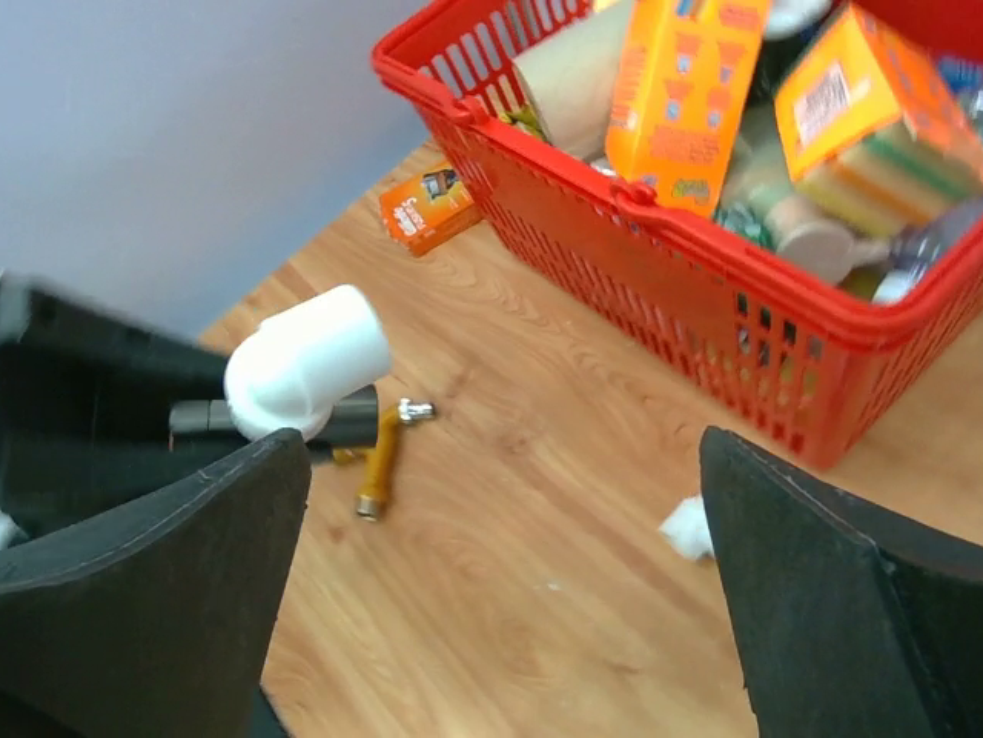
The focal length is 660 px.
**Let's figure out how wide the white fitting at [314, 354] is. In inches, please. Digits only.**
1.4

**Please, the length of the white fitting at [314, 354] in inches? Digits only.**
2.2

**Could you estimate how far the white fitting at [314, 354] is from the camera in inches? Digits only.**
8.1

